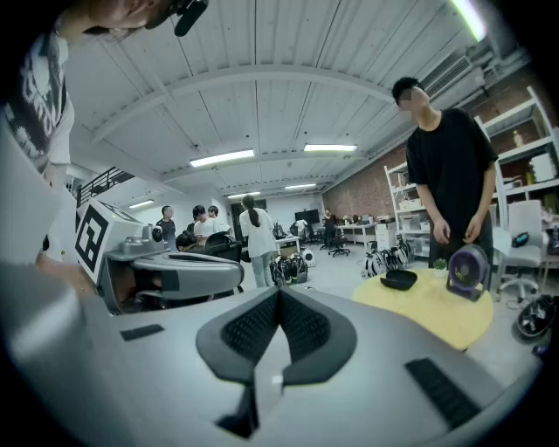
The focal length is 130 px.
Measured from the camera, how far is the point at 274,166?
12.169ft

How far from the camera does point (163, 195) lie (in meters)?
3.750

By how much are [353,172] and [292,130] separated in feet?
9.537

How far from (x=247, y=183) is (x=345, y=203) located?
12.786 ft

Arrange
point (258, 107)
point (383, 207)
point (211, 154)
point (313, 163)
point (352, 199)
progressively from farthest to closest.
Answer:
1. point (352, 199)
2. point (313, 163)
3. point (383, 207)
4. point (211, 154)
5. point (258, 107)

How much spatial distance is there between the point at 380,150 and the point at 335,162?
1452 millimetres

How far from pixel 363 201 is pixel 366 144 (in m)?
1.797

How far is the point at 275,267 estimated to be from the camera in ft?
7.615

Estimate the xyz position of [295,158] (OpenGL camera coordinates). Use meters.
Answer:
(0.392, 1.528, -3.010)

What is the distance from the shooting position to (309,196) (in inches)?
210.81

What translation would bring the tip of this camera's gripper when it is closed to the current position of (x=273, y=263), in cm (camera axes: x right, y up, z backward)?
(-10.6, -78.5, -246.0)

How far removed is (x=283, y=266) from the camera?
7.597 feet

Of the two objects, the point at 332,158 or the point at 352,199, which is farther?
the point at 352,199

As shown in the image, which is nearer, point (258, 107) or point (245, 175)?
point (258, 107)

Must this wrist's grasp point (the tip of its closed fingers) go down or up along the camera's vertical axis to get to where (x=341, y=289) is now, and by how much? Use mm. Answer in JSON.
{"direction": "down", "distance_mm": 977}

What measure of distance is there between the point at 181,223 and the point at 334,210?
589.8cm

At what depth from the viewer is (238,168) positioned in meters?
3.396

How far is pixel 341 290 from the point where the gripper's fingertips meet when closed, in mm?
2119

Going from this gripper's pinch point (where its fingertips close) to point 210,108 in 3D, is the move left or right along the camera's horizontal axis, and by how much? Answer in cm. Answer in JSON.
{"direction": "left", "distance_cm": 96.6}

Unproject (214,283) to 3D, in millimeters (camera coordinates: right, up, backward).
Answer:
(-64, -61, -115)

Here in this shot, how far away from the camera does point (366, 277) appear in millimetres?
1897

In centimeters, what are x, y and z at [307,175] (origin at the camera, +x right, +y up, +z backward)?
(106.6, 176.2, -490.0)

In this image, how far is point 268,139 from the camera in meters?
2.434

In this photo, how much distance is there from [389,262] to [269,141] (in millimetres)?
3167

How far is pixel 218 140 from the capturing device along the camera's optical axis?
212.5cm

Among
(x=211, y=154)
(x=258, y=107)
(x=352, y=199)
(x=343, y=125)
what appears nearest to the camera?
(x=258, y=107)

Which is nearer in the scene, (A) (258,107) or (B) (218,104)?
(B) (218,104)
